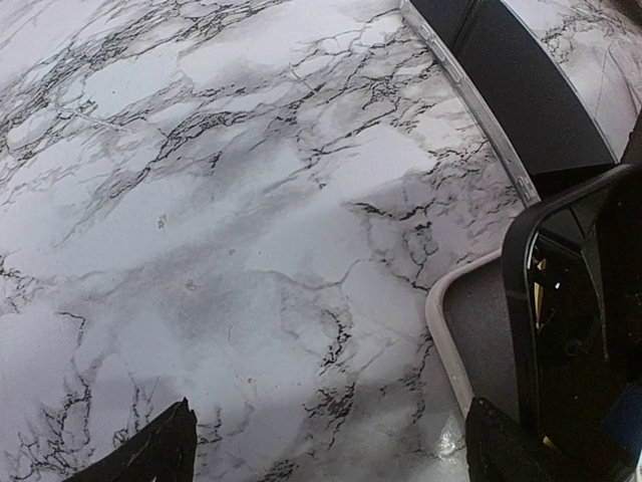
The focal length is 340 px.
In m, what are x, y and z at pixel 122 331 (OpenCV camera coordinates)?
(-0.076, 0.031, 0.108)

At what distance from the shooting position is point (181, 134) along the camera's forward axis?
0.130m

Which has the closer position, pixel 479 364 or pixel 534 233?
pixel 534 233

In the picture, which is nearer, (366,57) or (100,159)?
(100,159)

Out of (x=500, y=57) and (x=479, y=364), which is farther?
(x=500, y=57)

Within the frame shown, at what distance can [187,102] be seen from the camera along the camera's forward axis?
0.134m

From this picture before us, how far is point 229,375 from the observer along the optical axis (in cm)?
10.7

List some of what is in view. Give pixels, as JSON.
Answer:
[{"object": "tilted phone", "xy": [572, 332]}]

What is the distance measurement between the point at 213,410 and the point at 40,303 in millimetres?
89

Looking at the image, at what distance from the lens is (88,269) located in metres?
0.113

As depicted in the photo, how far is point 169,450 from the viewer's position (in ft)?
0.246

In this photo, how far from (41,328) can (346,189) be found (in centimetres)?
14.1

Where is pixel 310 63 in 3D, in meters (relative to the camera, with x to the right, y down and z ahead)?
(-0.008, -0.086, 0.142)

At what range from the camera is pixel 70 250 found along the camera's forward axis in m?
0.114

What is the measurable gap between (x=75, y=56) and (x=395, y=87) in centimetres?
18.8

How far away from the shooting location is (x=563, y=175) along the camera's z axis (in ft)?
0.407

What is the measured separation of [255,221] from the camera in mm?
121

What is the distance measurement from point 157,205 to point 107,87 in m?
0.082
